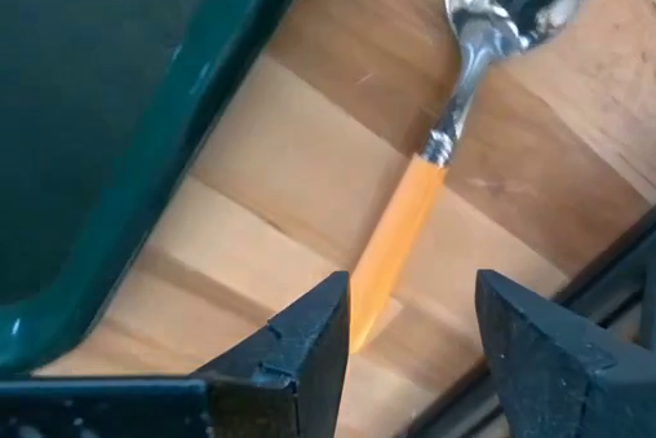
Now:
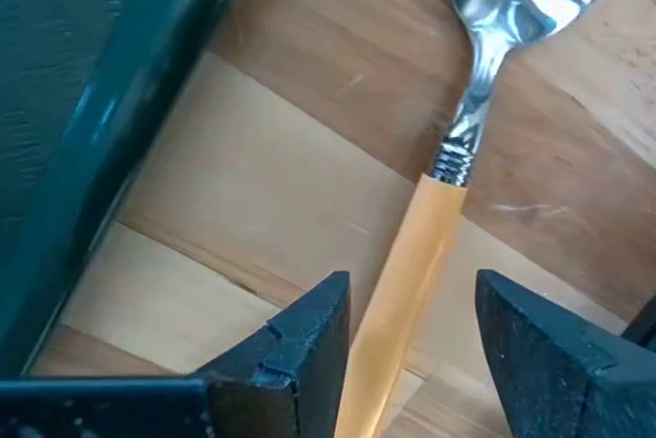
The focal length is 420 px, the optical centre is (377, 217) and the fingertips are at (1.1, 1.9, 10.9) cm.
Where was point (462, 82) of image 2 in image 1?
[451, 83]
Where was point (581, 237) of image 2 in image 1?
[540, 209]
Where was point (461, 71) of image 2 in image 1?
[451, 74]
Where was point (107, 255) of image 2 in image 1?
[182, 200]
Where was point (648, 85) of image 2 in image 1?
[605, 93]
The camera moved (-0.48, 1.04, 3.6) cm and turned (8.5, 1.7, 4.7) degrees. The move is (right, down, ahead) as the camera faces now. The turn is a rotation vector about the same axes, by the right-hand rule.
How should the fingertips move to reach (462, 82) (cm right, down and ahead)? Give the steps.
Match in image 1: (451, 83)
Lens distortion: small
Corrected for the turn = (451, 83) rotated by (-8.5, -1.7, -4.7) degrees = (428, 145)
Shift in y = 145 - 82 = 63 px
Pixels from centre = 145 - 217 = -72 px
Depth = (focal length * move down - pixels from centre * move ahead) / shift = (420 * 1.04 - (-72) * 3.6) / 63 = (436.8 - (-259.2)) / 63 = 696 / 63 = 11.0 cm
Right of the camera = (x - centre x) * depth / focal length = (462 - 377) * 11.0 / 420 = 2.2 cm
Down from the camera = (y - centre y) * depth / focal length = (82 - 217) * 11.0 / 420 = -3.5 cm
From the fingertips = (right, down, depth) - fingertips = (2.2, -3.5, 11.0) - (1.1, 1.9, 10.9) = (1.1, -5.4, 0.1) cm
Would closing now pinch that exact spot? no
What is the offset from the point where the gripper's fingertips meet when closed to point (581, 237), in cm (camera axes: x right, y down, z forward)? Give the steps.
Match in image 1: (540, 209)
Lens distortion: small
Corrected for the turn = (540, 209) rotated by (-8.5, -1.7, -4.7) degrees = (528, 258)
Shift in x = 528 - 581 = -53 px
Pixels from centre = 528 - 377 = 151 px
Depth = (focal length * move right - pixels from centre * move ahead) / shift = (420 * (-0.48) - 151 * 3.6) / (-53) = (-201.6 - 543.6) / (-53) = -745.2 / (-53) = 14.1 cm
Right of the camera = (x - centre x) * depth / focal length = (581 - 377) * 14.1 / 420 = 6.8 cm
Down from the camera = (y - centre y) * depth / focal length = (237 - 217) * 14.1 / 420 = 0.7 cm
From the fingertips = (right, down, depth) - fingertips = (6.8, 0.7, 14.1) - (1.1, 1.9, 10.9) = (5.7, -1.2, 3.2) cm
Would closing now pinch that exact spot? no
